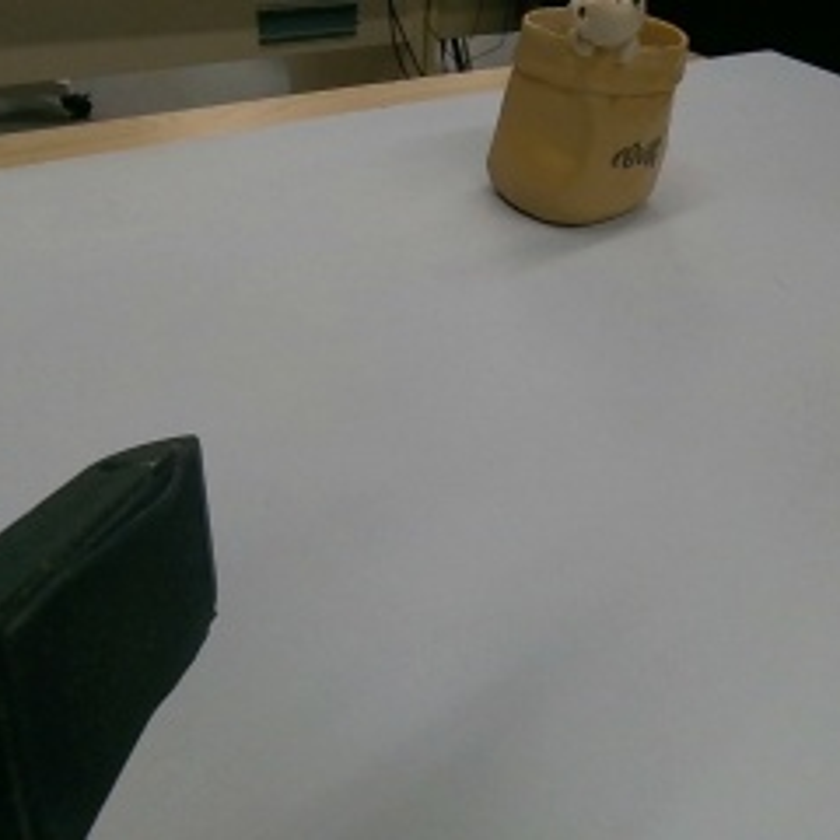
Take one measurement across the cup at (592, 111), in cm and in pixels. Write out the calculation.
Physical size ≈ 7.5 cm
Endpoints: (504, 89), (667, 130)
Size in pixels = sqrt((667 - 504)^2 + (130 - 89)^2) = 168 px
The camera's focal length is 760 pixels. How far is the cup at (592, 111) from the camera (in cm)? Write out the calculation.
Depth = focal length * physical size / size in pixels = 760 * 7.5 / 168 = 33.9 cm
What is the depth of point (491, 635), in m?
0.181
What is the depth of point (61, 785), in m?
0.064
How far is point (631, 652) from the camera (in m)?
0.181
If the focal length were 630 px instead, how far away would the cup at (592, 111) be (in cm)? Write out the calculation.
Depth = focal length * physical size / size in pixels = 630 * 7.5 / 168 = 28.1 cm
